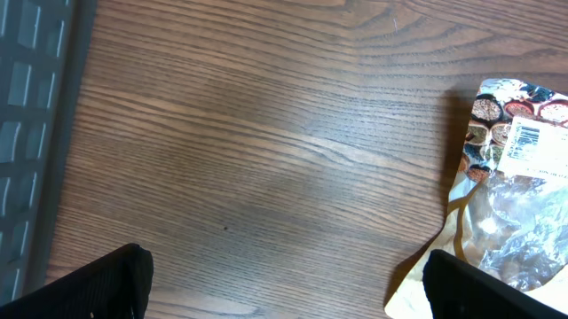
How far is the white barcode label at column 535, row 151 in front of your fingers, counting only the gripper's forward direction (inches)? Return JSON.
=> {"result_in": 4.7}
Is the white barcode label at column 535, row 151 to your left, gripper-wise? Return JSON.
=> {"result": false}
